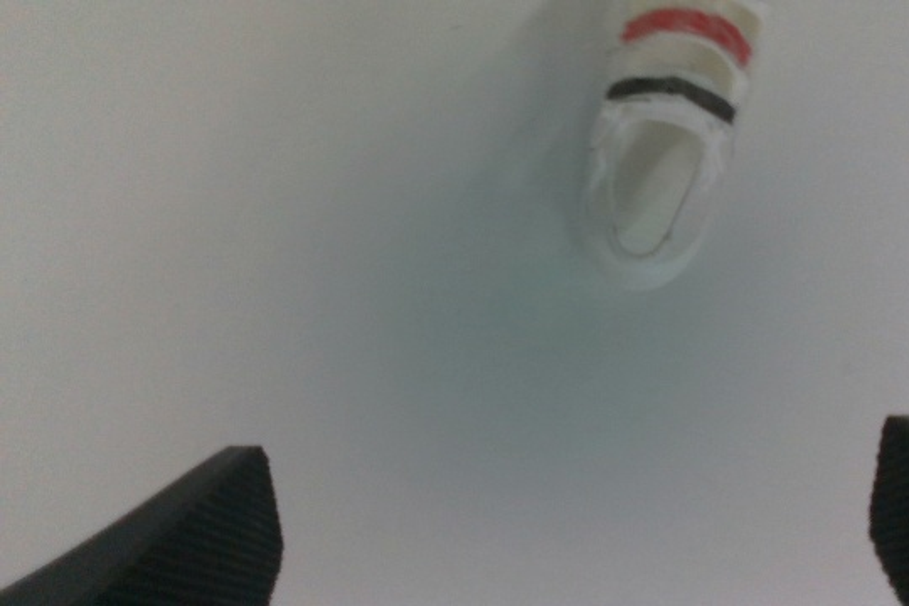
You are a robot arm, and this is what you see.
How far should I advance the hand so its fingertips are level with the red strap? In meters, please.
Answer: 0.139 m
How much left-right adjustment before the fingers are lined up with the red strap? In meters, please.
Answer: 0.044 m to the right
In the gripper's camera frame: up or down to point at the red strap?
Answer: up
